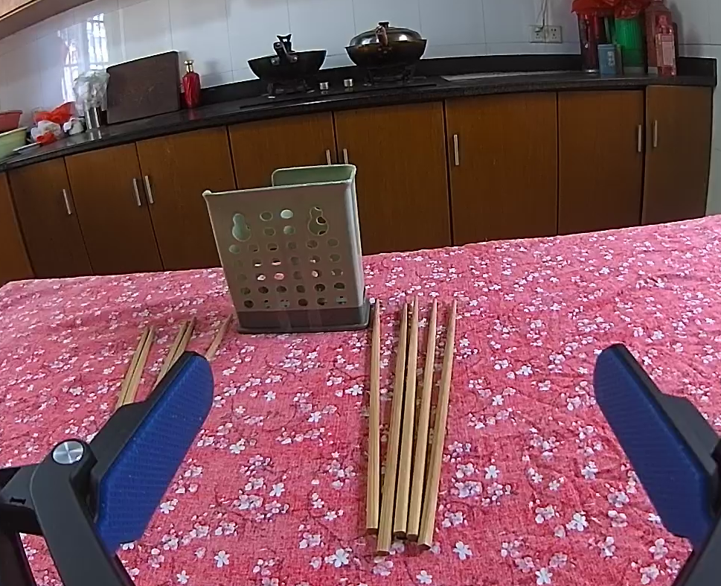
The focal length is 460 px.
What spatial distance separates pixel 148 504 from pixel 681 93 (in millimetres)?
1962

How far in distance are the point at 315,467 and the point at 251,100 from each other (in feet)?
5.684

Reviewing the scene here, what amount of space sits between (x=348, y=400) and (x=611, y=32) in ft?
6.775

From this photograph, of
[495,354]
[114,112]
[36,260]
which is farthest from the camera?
[114,112]

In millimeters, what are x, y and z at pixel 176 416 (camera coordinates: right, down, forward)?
(-43, 30, 100)

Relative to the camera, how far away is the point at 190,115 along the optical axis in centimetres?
163.2

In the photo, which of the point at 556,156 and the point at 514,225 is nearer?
the point at 556,156

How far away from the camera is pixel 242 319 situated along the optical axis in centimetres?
43.8

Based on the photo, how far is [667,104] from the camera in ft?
4.472

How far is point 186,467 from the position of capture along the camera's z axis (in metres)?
0.286

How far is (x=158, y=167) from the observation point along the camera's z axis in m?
1.537

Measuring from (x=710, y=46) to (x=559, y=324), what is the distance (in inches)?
70.71

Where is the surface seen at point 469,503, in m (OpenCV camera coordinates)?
(0.059, 0.124, 0.242)

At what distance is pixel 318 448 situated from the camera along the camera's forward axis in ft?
0.974

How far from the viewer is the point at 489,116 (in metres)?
1.433

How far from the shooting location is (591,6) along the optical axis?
1.549m

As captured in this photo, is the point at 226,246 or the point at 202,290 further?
the point at 202,290

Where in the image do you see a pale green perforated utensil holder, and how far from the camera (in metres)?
(291, 251), 0.396 metres
